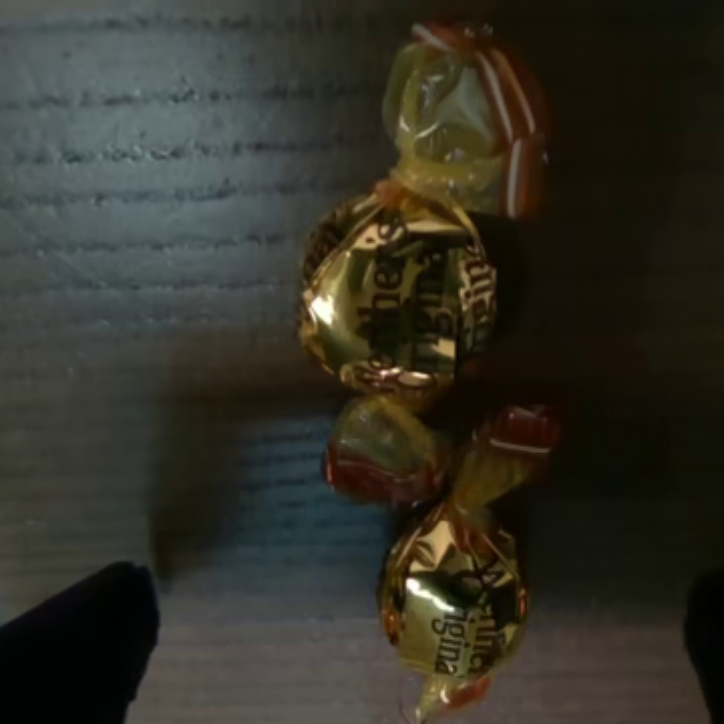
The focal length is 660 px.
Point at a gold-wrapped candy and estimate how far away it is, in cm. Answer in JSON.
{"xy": [397, 270], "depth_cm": 7.1}
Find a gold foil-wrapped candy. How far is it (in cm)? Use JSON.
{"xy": [463, 93], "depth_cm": 6.6}
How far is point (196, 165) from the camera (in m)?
0.077
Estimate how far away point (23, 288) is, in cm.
8.2
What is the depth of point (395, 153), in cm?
7.8
